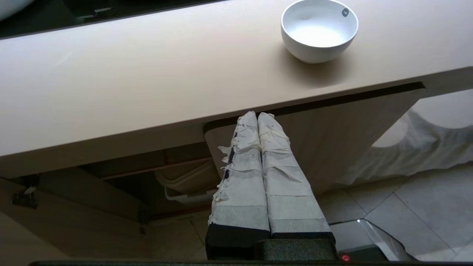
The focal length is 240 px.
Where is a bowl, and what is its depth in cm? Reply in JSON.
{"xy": [319, 21], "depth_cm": 40.0}
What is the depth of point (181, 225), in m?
1.14
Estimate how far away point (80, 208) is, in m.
0.63
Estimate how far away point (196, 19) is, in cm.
45.9
